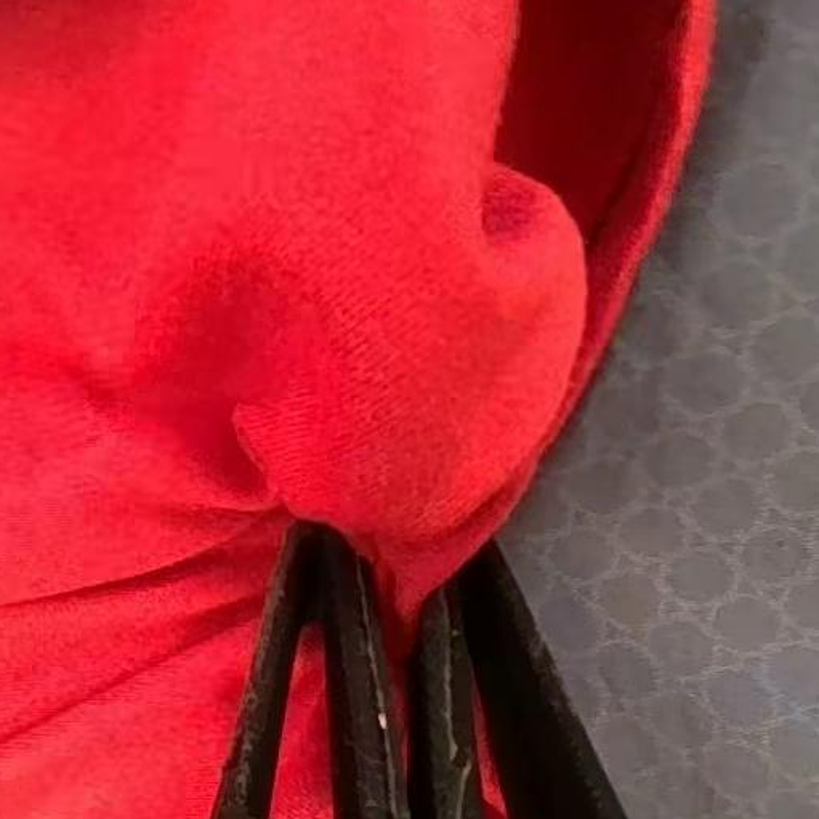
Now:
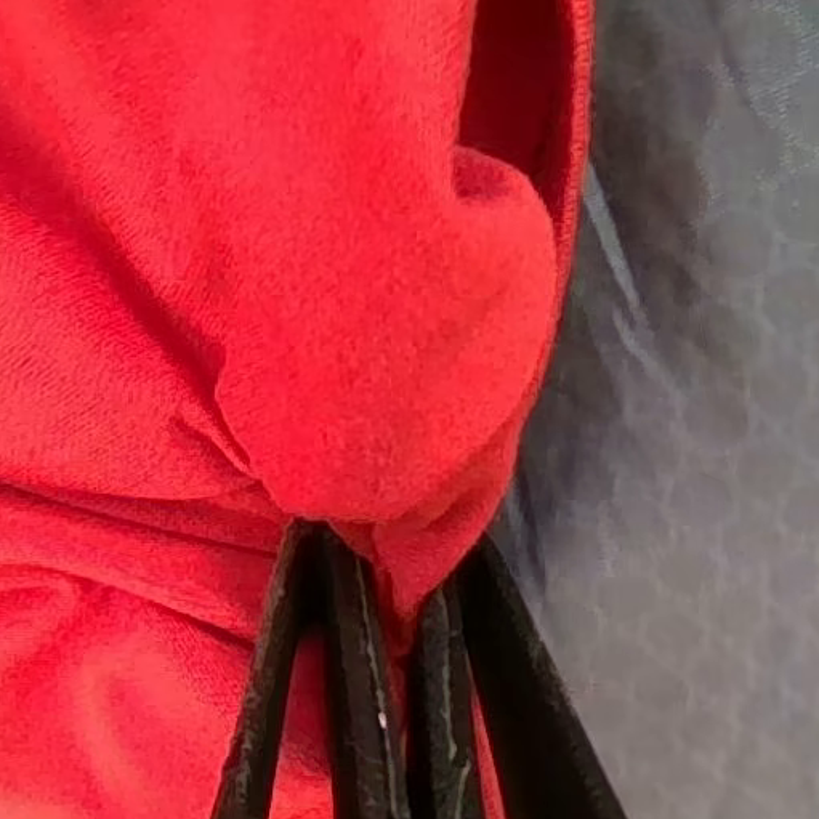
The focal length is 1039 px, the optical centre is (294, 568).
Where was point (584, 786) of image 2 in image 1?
on the gripper
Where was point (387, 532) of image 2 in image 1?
on the gripper
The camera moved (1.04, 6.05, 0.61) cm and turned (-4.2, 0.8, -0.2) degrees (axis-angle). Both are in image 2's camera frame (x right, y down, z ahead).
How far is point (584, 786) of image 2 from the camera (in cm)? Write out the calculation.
In image 1: it moves with the camera, so can't triangulate
Estimated depth ≈ 9.0 cm
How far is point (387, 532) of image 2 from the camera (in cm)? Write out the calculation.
In image 1: it moves with the camera, so can't triangulate
Estimated depth ≈ 11.0 cm
